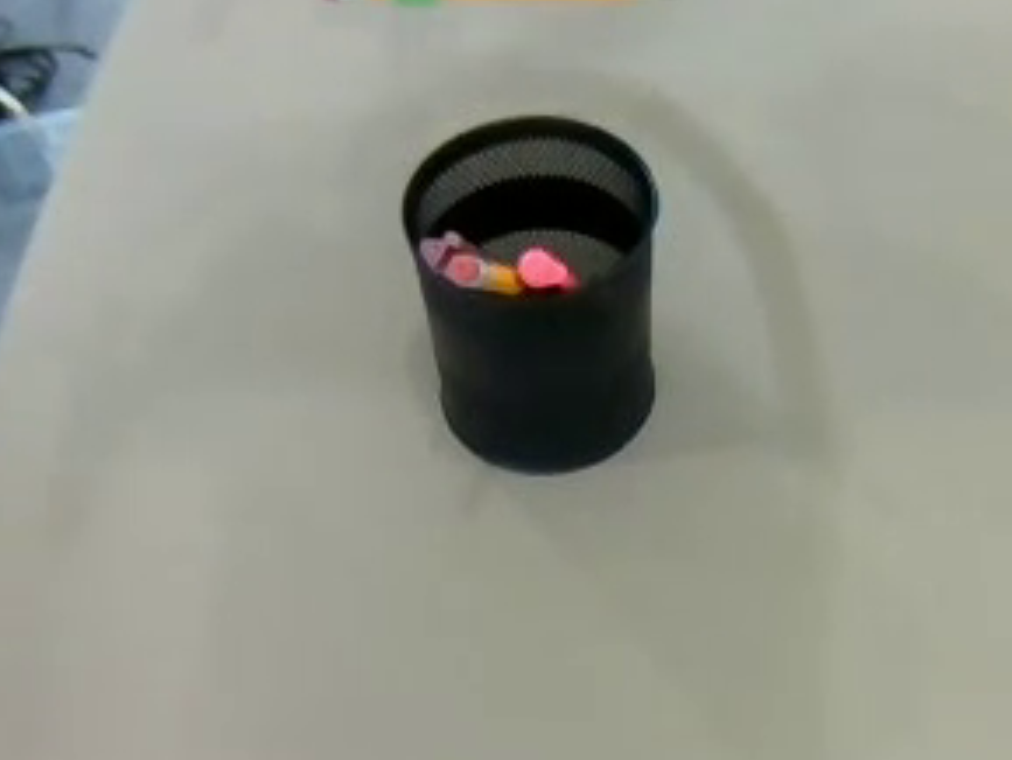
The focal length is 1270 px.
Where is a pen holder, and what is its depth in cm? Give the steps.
Pixel: (544, 369)
Edges: (530, 120), (530, 471)
Apparent size = 471 - 120 = 351 px
Physical size ≈ 12.4 cm
Depth = focal length · physical size / apparent size = 1270 · 12.4 / 351 = 44.9 cm
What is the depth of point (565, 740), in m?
0.414
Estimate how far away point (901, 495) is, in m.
0.455
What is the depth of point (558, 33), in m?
0.584
